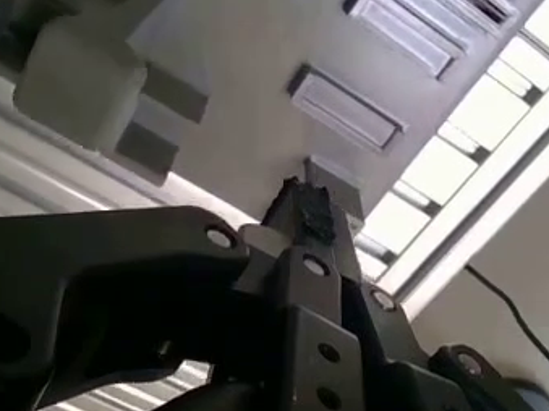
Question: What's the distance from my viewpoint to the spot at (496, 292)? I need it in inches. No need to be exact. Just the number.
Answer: 54

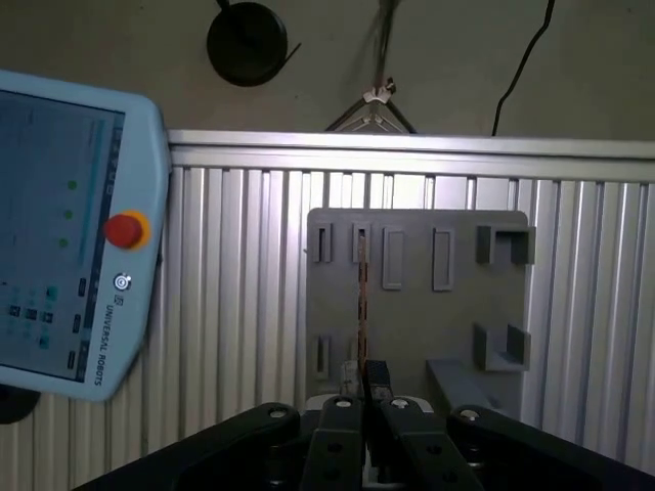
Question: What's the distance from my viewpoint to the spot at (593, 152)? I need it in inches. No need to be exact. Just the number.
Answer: 15

